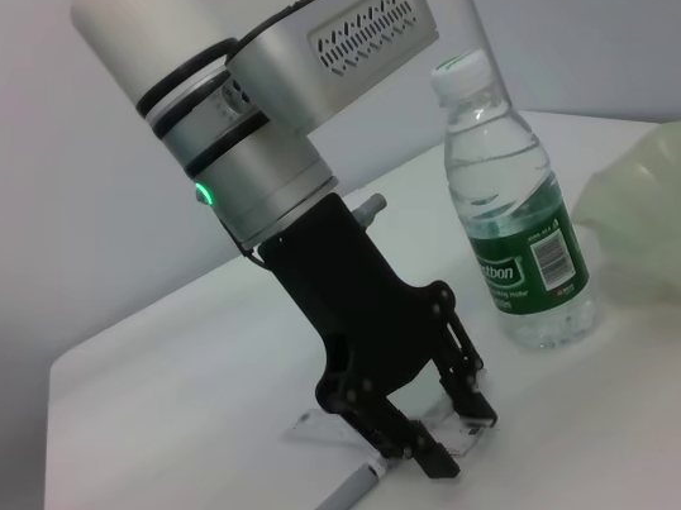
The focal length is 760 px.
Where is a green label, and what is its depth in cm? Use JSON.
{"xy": [533, 268], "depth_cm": 43.3}
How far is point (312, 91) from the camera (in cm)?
29.1
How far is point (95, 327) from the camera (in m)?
0.83
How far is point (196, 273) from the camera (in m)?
0.87
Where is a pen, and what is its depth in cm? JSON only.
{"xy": [367, 475], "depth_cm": 41.3}
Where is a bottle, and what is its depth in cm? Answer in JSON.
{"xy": [503, 184], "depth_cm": 42.0}
